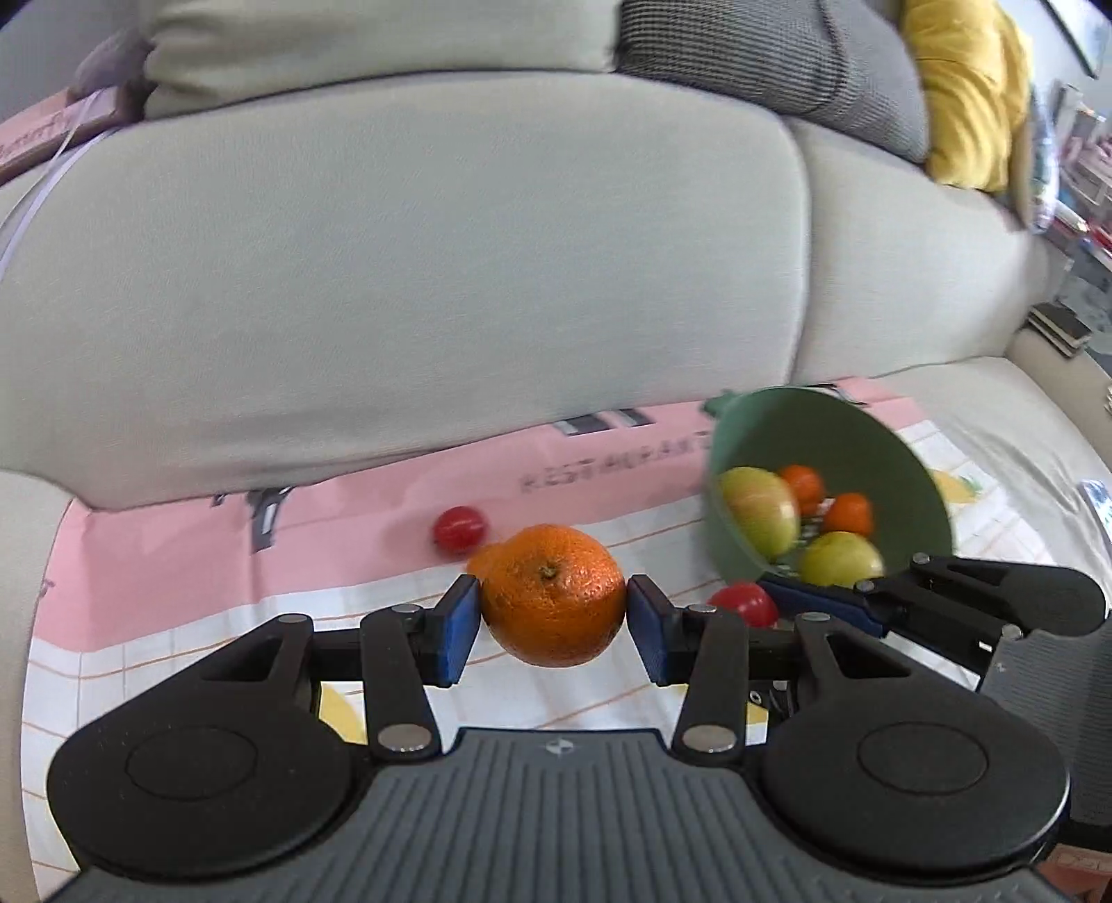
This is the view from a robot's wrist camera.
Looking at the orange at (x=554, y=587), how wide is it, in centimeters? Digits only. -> 4.0
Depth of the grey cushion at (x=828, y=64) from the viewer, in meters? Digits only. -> 0.379
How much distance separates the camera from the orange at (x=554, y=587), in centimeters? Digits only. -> 13.2
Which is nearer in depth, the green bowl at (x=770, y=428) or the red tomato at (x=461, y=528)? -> red tomato
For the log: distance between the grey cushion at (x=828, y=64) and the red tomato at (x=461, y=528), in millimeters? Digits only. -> 594
